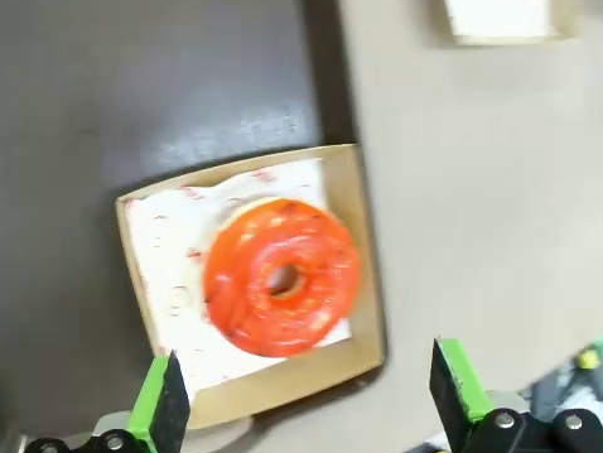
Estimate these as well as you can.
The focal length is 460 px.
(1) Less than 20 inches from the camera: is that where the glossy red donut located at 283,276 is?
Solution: yes
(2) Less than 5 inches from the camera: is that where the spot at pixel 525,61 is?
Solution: no
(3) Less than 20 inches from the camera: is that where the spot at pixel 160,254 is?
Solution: yes
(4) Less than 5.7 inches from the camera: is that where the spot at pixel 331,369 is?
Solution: no
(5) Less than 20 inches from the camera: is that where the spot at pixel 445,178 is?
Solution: yes
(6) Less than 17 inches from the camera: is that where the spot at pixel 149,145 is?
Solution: yes
